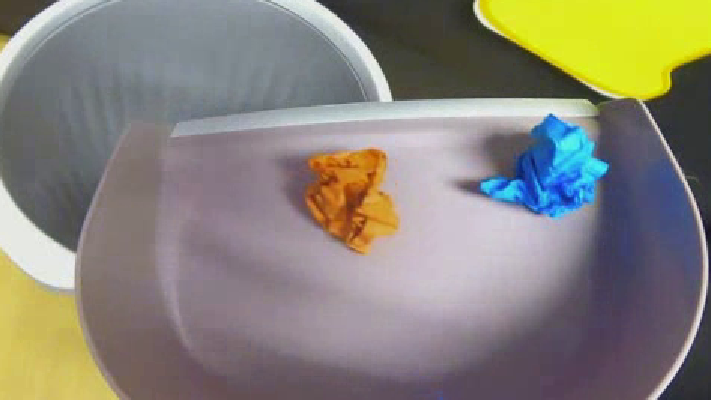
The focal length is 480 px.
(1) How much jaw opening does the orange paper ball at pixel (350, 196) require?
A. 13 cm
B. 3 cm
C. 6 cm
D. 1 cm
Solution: B
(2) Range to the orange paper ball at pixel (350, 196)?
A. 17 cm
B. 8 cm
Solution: A
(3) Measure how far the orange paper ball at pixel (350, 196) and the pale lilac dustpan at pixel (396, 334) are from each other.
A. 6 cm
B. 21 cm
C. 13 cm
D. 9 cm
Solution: A
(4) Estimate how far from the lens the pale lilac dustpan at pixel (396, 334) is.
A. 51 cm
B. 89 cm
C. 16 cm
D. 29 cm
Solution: C
